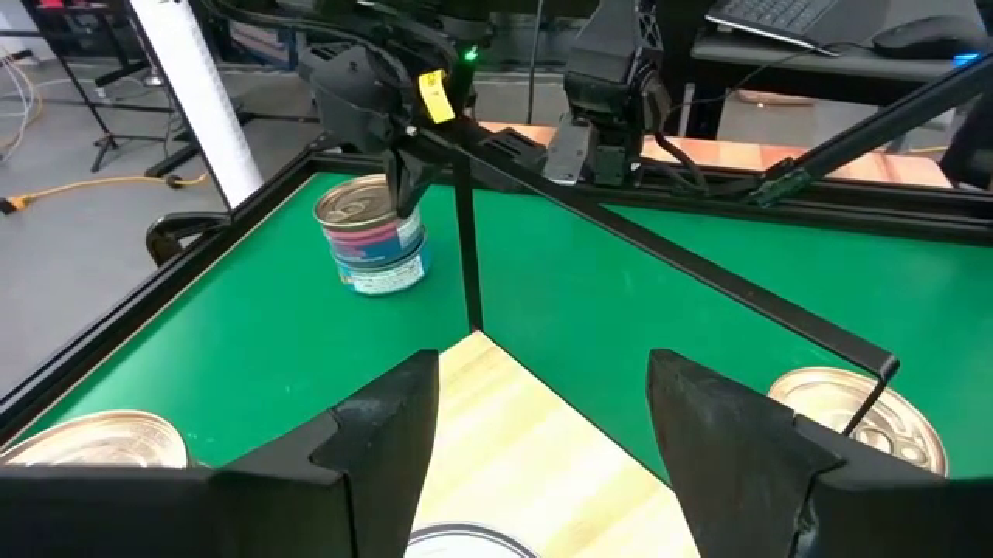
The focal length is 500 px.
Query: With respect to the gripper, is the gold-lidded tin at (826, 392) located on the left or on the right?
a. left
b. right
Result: b
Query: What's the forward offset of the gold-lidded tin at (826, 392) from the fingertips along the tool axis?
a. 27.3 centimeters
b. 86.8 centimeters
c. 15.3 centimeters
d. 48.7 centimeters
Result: c
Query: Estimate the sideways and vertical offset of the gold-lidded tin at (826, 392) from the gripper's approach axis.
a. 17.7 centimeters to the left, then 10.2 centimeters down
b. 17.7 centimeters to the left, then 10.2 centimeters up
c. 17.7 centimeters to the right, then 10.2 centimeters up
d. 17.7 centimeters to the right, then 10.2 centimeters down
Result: d
